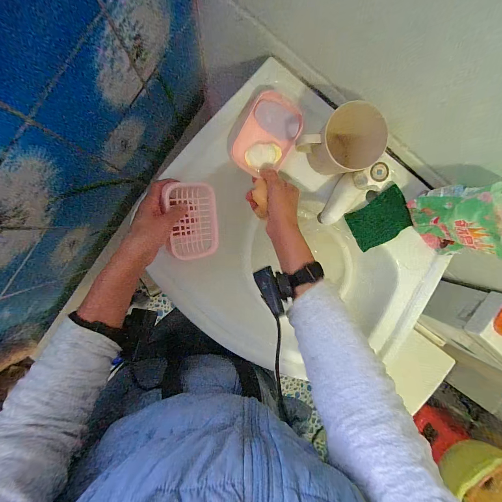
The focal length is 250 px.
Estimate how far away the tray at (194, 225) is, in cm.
40.7
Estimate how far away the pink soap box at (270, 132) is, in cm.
40.6
